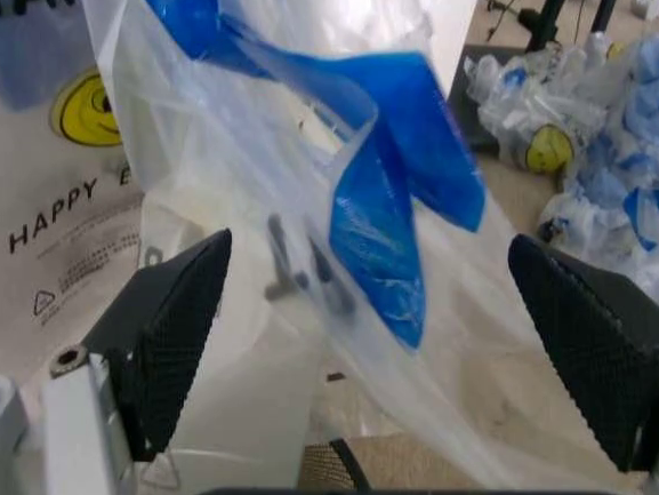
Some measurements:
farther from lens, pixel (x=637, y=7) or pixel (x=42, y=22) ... pixel (x=637, y=7)
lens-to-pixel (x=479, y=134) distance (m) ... 0.953
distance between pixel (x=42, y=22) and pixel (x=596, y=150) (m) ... 1.066
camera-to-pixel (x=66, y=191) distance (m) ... 0.300
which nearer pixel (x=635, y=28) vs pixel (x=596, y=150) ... pixel (x=596, y=150)
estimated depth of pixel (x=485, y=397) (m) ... 0.609
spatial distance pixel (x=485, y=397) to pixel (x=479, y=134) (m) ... 0.547
